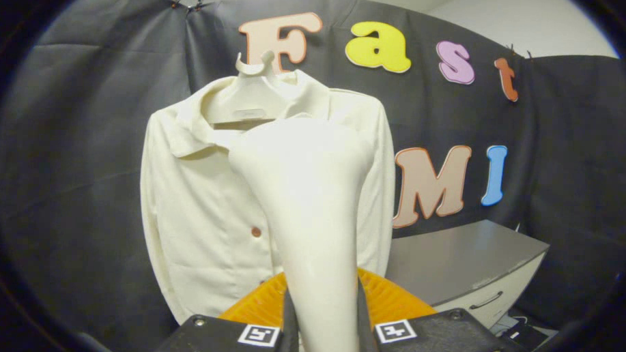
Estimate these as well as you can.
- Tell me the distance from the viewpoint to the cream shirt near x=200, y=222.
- 0.294 m
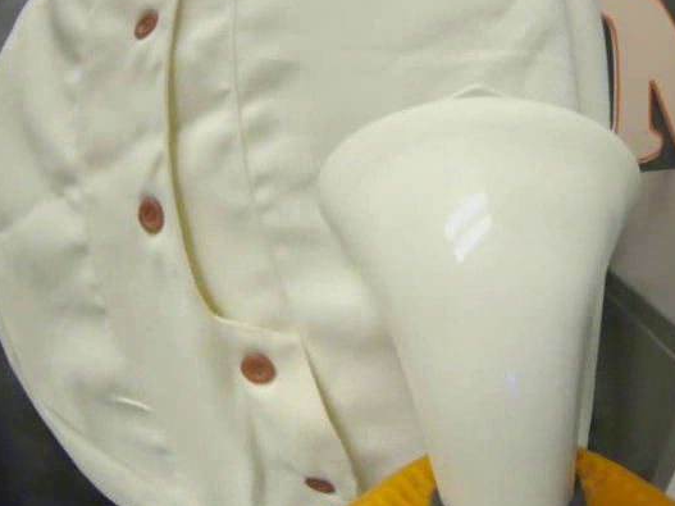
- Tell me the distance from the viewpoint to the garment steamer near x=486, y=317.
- 0.094 m
